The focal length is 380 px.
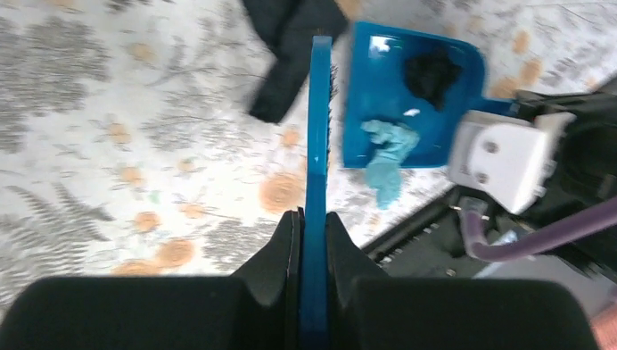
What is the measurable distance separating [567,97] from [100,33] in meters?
0.34

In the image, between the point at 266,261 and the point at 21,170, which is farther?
the point at 21,170

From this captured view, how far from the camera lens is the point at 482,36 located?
367mm

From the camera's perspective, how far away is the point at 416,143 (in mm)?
363

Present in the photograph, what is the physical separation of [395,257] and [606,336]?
20.94 inches

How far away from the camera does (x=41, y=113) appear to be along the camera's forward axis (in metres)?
0.27

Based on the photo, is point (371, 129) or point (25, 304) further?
point (371, 129)

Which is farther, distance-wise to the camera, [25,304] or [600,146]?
[600,146]

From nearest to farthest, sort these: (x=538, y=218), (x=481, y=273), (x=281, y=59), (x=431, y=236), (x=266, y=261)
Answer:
(x=266, y=261), (x=538, y=218), (x=281, y=59), (x=431, y=236), (x=481, y=273)

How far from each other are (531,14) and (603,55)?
0.14 meters

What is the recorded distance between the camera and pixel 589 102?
254mm

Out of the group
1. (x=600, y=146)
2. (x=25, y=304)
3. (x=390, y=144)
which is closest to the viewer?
(x=25, y=304)

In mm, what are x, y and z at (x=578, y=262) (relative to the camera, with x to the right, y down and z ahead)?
(263, 86, 364)

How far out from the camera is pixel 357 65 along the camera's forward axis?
32.2cm

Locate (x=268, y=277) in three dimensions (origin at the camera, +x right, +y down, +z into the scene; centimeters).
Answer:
(-0.8, 2.2, 8.2)

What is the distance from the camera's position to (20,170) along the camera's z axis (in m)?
0.28

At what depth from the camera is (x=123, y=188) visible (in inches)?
12.05

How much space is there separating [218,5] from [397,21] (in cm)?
15.4

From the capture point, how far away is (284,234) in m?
0.11

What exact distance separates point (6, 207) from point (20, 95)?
84 millimetres

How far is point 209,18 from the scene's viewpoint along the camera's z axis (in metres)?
0.28

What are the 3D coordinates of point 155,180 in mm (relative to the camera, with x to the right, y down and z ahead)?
(-123, 4, 312)

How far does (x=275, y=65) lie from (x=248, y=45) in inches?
1.03
